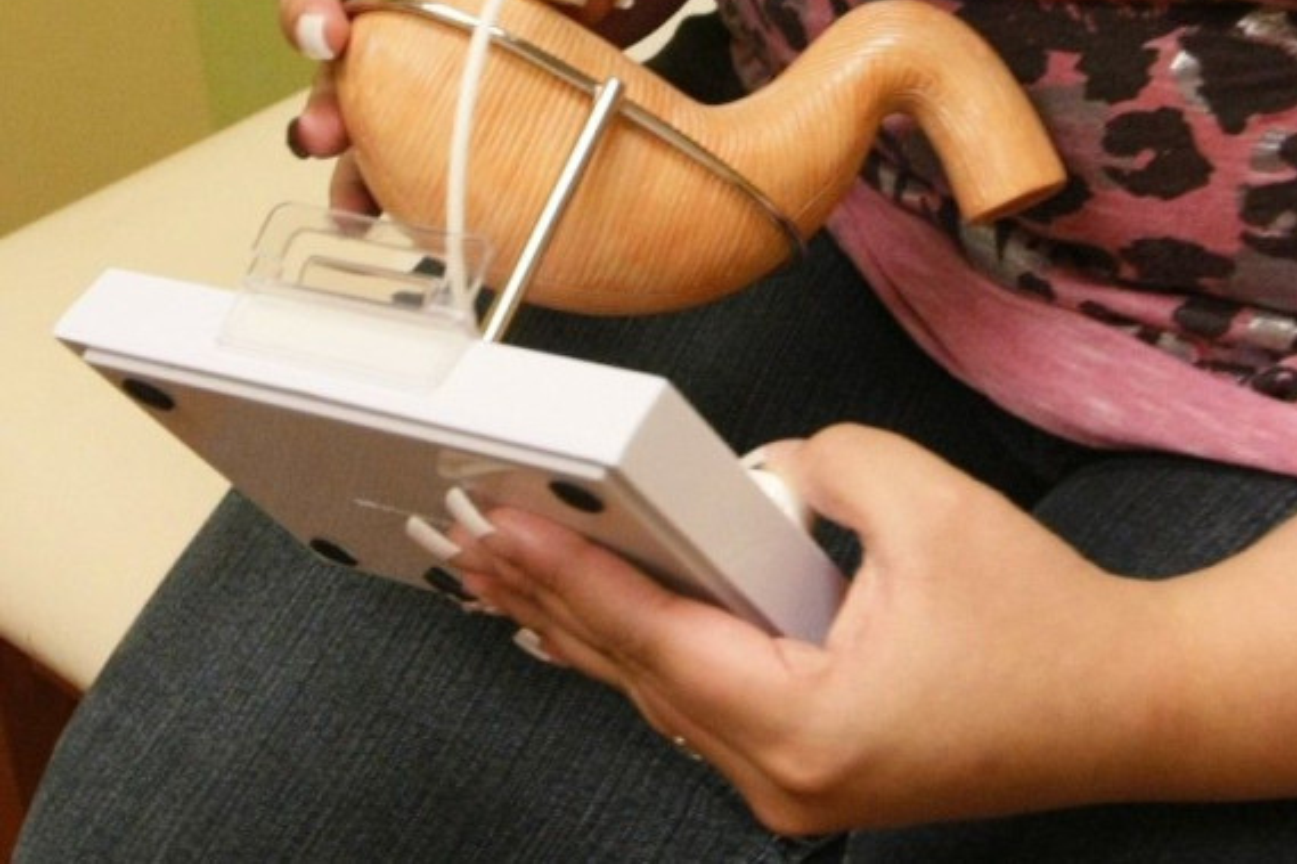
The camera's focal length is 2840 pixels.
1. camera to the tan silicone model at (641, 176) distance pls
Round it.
It's 26 inches away.
